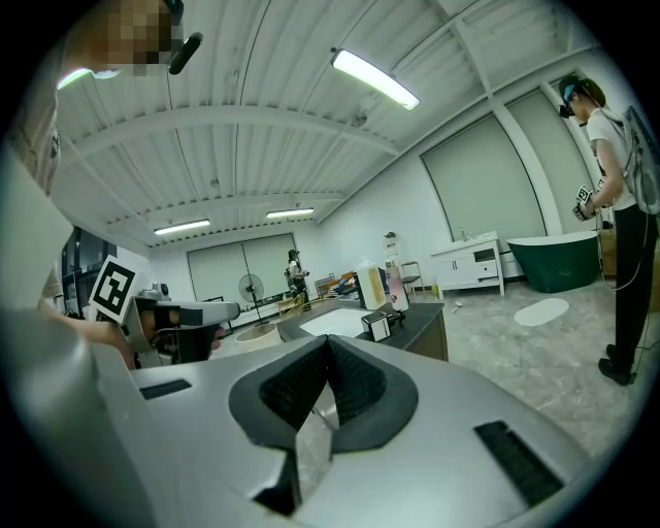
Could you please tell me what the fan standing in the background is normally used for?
Moving air to cool people
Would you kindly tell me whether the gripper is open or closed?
The gripper is closed, with its fingertips together.
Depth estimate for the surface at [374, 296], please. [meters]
0.72m
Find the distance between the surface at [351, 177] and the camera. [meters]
3.49m
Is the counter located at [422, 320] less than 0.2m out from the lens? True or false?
False
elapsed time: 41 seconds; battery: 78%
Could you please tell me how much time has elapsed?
41 seconds
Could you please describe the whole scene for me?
This is a wide fisheye view of a bright room with white walls, a ribbed white ceiling and long ceiling lights. A grey table with a few items on it stands near the middle, with a white cabinet and a green tub along the right-hand wall. Several people are in the room, including one standing on the right wearing headgear and a backpack.
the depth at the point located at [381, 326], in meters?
0.44m
